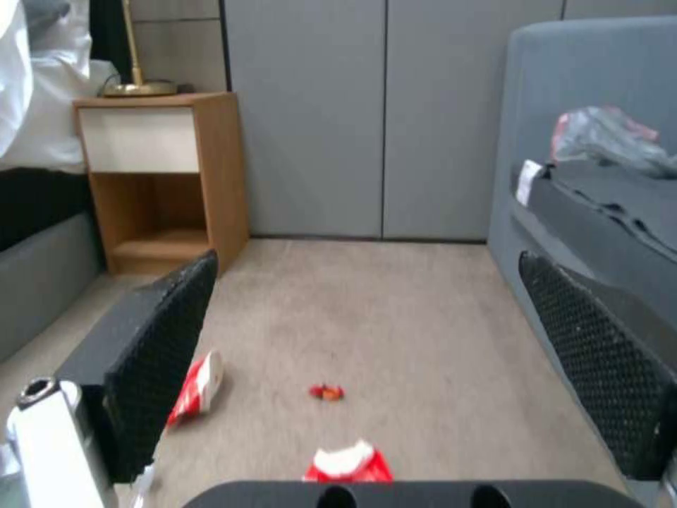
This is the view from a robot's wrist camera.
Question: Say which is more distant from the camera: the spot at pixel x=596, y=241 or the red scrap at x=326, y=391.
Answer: The red scrap at x=326, y=391.

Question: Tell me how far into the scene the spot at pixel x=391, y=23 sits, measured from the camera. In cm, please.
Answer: 117.2 cm.

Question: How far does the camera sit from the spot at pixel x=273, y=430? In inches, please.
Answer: 26.4 in.

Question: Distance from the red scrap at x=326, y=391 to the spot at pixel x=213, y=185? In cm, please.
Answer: 66.8 cm.

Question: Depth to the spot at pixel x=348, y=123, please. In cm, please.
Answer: 129.3 cm.

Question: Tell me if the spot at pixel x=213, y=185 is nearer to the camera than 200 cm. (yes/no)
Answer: Yes.

